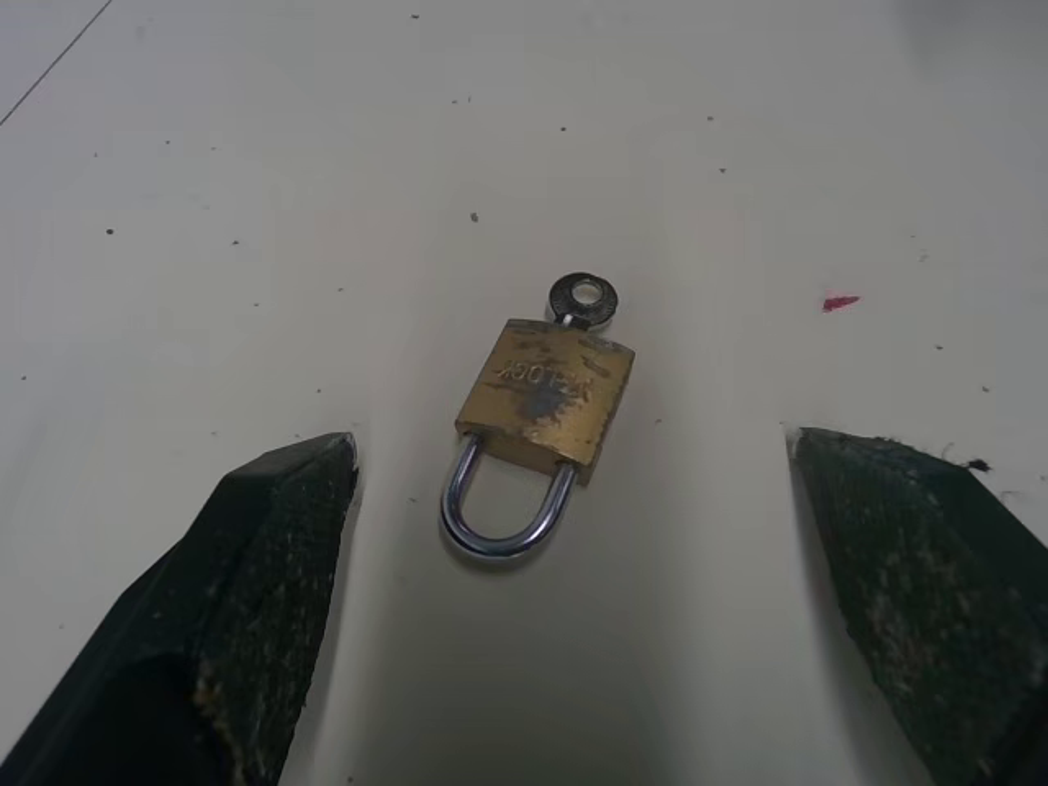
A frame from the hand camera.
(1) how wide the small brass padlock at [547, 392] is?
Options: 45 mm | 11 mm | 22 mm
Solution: 22 mm
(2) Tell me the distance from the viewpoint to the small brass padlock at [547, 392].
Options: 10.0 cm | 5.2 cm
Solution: 10.0 cm
